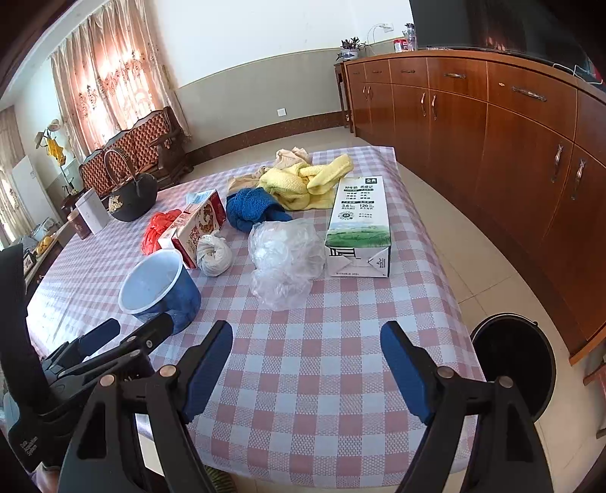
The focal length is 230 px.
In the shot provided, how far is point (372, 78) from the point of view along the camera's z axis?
3.955 feet

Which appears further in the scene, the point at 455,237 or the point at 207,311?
the point at 455,237

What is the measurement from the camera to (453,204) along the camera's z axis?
3.139ft

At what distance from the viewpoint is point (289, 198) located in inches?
11.38

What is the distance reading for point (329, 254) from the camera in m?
0.190

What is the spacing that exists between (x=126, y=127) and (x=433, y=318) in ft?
10.444

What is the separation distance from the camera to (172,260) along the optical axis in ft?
0.705

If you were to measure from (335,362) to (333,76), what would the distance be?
272.2cm

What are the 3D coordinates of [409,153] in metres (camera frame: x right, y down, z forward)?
(0.633, -0.656, 1.204)

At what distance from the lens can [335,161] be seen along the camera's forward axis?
0.248 meters

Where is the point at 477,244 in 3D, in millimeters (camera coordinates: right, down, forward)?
(713, -73, 774)

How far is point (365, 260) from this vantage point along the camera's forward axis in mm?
185

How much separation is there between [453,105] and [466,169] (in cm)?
29.4

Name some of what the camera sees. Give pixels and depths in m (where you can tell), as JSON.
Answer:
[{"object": "long wooden sideboard", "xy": [511, 132]}, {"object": "black bin", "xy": [515, 368]}, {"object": "empty blue paper bowl", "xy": [159, 284], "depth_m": 0.229}, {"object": "red-and-white box", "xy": [200, 224], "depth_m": 0.267}, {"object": "white wad", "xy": [213, 254], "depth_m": 0.231}, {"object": "red plastic bag", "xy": [159, 227], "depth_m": 0.276}]

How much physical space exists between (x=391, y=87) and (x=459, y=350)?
59.65 inches

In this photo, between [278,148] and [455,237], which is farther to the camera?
[278,148]

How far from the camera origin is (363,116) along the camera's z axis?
1637 mm

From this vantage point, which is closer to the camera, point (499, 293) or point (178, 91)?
point (499, 293)
